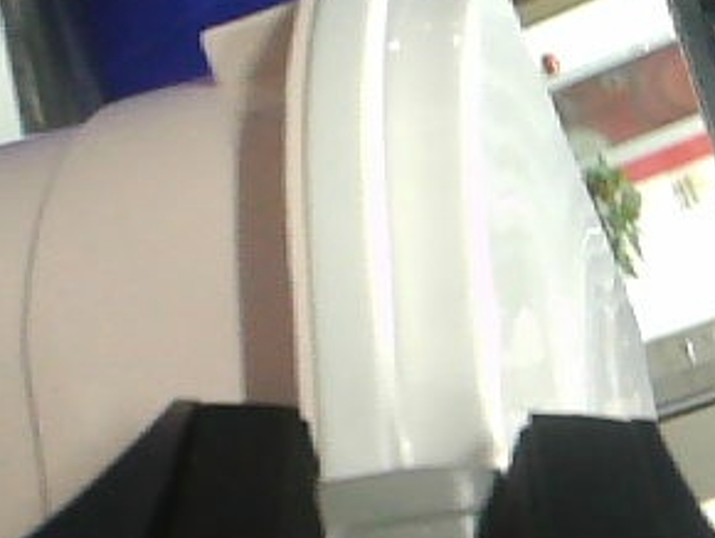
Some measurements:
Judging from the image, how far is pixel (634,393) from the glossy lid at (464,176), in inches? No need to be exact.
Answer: ~4 in
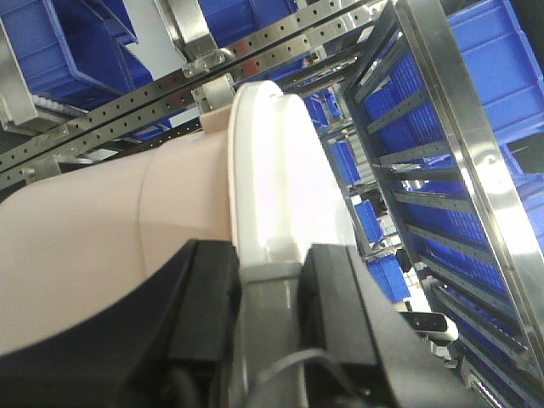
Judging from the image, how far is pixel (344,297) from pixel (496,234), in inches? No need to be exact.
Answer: ~38 in
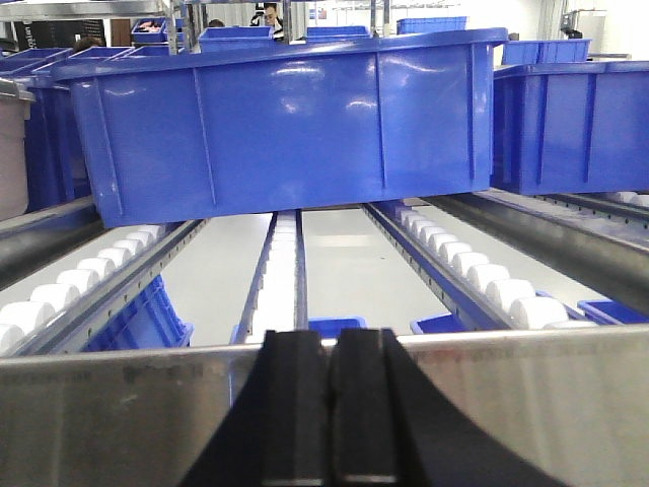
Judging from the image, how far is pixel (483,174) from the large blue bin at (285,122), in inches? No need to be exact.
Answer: ~9 in
